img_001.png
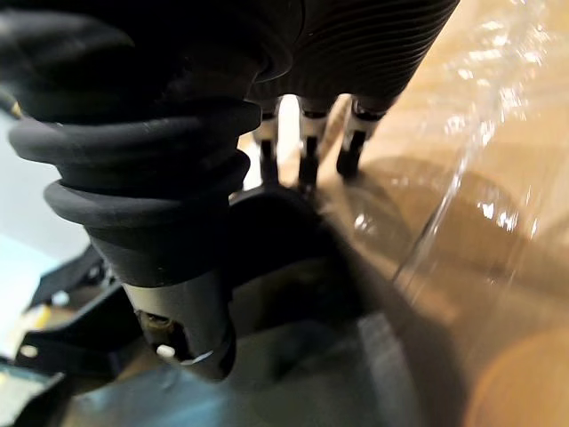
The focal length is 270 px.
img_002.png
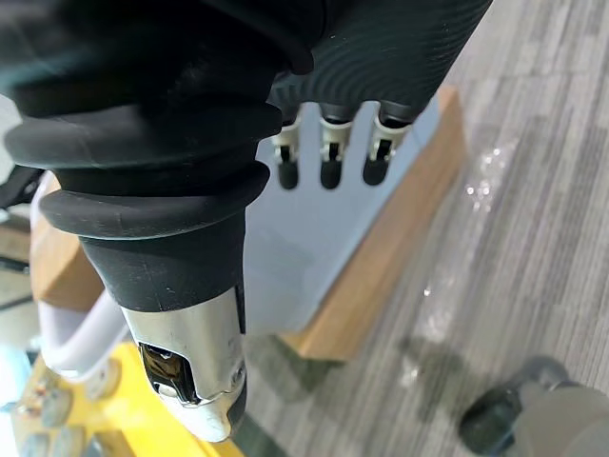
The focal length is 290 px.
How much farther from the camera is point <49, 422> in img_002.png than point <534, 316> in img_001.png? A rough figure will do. 24 in
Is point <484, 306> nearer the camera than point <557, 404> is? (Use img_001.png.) no
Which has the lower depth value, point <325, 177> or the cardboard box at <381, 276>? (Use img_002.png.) point <325, 177>
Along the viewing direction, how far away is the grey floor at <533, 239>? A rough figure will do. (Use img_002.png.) about 21 in
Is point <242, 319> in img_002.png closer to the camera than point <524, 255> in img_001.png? yes
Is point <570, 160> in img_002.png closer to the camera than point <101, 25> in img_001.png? no
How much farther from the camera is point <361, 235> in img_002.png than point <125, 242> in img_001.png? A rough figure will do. 16 in
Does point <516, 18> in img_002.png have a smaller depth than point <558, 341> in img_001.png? no
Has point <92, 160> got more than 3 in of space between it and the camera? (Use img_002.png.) no
